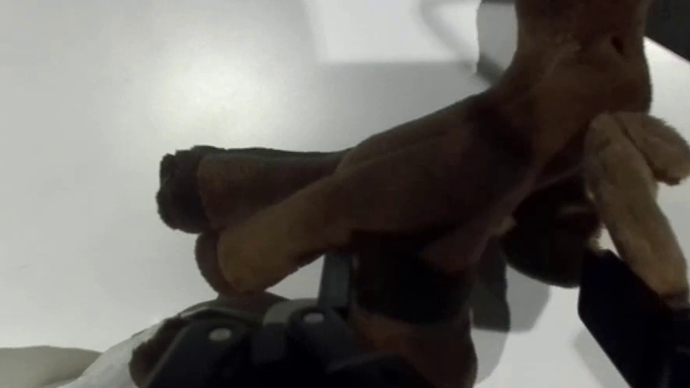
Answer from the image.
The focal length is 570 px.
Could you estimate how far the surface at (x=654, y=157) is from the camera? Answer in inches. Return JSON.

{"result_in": 5.8}

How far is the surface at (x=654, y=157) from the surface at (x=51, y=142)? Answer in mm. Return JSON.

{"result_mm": 228}

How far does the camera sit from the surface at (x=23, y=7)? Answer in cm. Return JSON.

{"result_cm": 23.4}

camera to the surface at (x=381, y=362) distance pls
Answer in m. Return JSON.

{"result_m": 0.098}

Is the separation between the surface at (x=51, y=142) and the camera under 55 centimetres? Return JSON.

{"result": true}

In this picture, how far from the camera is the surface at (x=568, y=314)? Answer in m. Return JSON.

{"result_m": 0.233}

